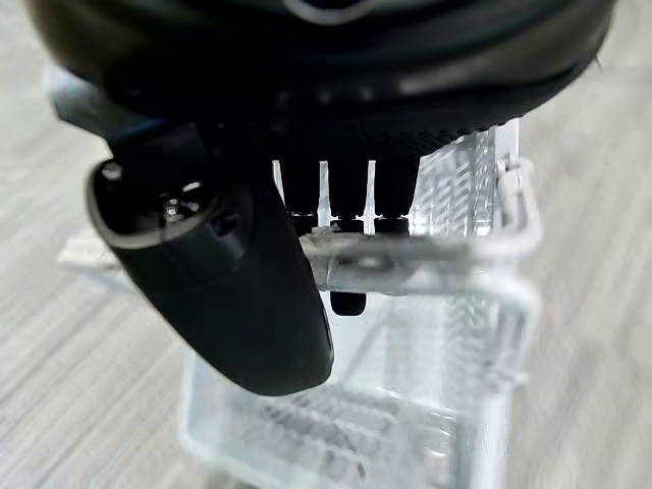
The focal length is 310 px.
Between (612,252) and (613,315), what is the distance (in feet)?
0.53

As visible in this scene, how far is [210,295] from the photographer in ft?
0.21

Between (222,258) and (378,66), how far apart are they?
43 millimetres

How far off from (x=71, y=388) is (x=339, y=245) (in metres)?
0.88

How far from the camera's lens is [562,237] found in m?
0.74

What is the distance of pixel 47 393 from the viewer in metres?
0.70

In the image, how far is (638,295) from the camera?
65.3 cm

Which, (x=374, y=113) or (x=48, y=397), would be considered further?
(x=48, y=397)

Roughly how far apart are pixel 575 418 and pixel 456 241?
0.68 metres

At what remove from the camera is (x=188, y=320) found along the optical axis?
6.6cm

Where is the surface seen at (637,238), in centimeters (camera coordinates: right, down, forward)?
(73.6, -3.6, 71.6)

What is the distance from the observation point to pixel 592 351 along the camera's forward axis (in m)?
0.61

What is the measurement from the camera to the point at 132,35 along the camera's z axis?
0.04m

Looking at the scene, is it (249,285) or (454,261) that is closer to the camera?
(249,285)

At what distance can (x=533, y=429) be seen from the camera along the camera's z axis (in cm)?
55.9

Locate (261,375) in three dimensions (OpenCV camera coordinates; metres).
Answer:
(-0.017, 0.032, 0.081)

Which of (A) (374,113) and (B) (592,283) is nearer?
(A) (374,113)

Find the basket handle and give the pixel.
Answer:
(408, 250)
